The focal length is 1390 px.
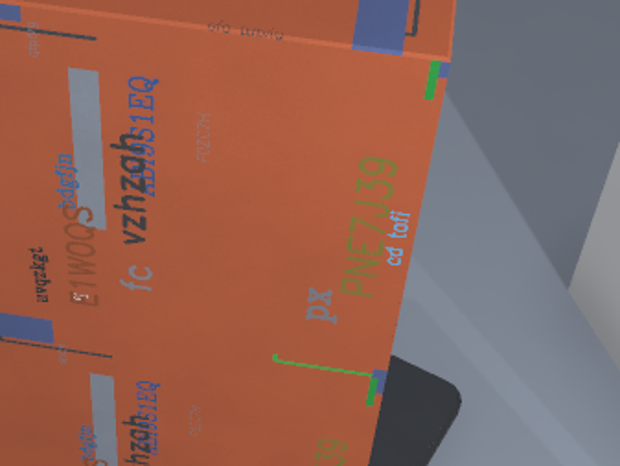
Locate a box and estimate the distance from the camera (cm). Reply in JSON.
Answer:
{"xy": [59, 207], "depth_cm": 37.1}

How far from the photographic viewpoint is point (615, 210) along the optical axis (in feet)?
1.98

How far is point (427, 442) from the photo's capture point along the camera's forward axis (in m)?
0.58

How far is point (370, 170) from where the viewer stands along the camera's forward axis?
13.65 inches

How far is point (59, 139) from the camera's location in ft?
1.15

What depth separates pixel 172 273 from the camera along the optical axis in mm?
385
